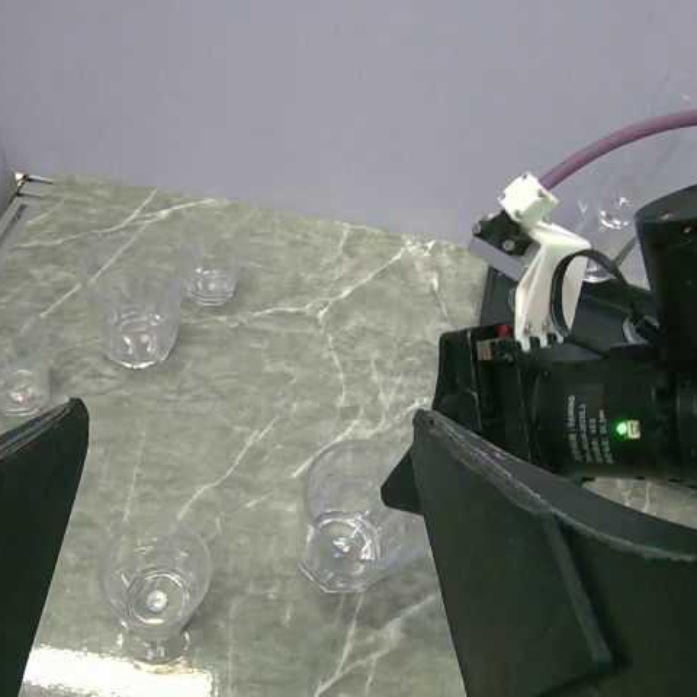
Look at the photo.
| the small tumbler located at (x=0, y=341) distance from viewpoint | 48.8 centimetres |
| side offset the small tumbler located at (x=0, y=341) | left: 23.0 centimetres |
